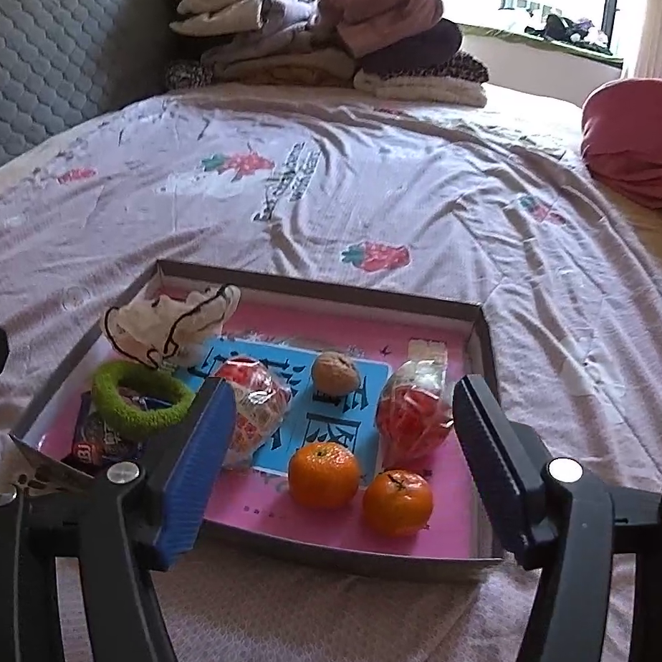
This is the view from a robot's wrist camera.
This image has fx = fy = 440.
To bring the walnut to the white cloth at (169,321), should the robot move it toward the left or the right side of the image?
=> left
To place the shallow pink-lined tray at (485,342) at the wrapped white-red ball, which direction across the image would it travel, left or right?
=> left
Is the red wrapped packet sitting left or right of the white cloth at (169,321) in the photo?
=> right
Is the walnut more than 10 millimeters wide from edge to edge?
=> yes
